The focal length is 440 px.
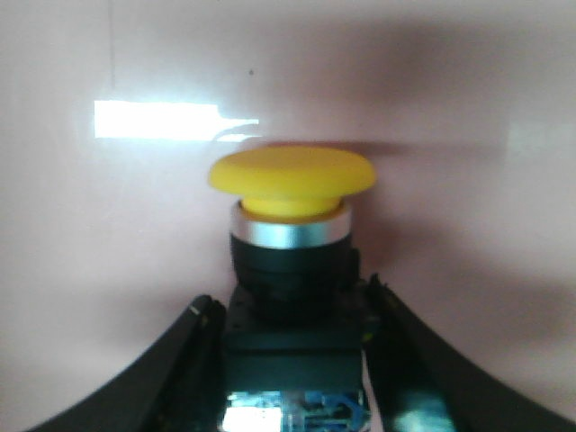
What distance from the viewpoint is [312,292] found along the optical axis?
9.8 cm

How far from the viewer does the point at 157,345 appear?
0.280 feet

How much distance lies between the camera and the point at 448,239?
0.136 meters

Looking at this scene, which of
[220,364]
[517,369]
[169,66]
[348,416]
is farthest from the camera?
[517,369]

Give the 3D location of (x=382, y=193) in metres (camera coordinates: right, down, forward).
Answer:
(0.029, -0.003, 0.133)

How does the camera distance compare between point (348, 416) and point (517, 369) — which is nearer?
point (348, 416)

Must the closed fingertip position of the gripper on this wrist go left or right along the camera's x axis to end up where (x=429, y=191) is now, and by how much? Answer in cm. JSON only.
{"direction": "right", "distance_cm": 4.0}

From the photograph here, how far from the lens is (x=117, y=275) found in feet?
0.456

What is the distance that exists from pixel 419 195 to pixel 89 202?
0.099 m

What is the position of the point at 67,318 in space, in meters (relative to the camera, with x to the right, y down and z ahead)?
(-0.069, 0.036, 0.142)

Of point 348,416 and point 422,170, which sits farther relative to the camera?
point 422,170

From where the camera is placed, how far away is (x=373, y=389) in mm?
71

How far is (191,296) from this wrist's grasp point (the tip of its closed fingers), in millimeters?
41

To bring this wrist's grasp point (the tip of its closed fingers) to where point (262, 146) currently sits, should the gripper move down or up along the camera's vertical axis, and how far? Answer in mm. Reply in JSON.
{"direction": "up", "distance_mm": 49}

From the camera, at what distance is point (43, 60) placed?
12.4 cm

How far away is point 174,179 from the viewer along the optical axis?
0.132 m

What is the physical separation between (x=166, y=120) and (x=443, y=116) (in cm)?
7.9

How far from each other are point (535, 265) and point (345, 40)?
90 mm

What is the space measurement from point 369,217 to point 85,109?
0.290ft

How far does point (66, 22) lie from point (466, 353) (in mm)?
155

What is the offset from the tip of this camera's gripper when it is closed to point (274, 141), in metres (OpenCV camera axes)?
(-0.006, -0.051, 0.013)

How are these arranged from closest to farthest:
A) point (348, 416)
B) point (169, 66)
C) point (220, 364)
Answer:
point (220, 364) < point (348, 416) < point (169, 66)

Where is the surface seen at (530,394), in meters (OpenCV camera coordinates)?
(0.082, 0.063, 0.149)

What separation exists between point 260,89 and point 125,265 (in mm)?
68

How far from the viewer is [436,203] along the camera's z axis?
13.4 centimetres

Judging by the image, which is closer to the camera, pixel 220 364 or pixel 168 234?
pixel 220 364

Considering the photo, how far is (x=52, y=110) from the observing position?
0.128 m
